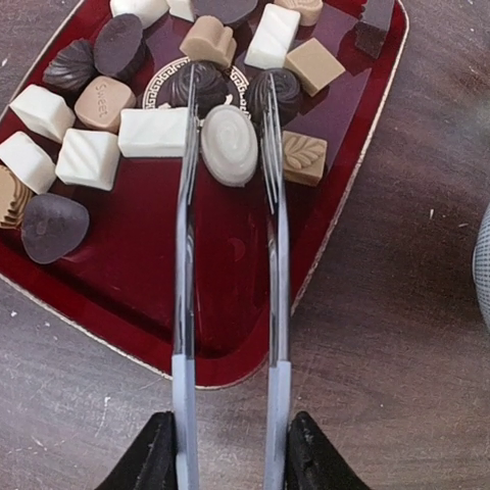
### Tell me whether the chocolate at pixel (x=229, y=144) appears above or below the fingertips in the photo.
above

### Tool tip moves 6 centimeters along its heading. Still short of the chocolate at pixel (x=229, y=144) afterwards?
yes

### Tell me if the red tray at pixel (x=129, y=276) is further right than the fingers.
no

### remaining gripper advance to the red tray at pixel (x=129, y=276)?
7.6 centimeters

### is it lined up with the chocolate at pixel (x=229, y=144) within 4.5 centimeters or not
no

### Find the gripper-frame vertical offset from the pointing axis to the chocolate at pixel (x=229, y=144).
6.8 centimeters up

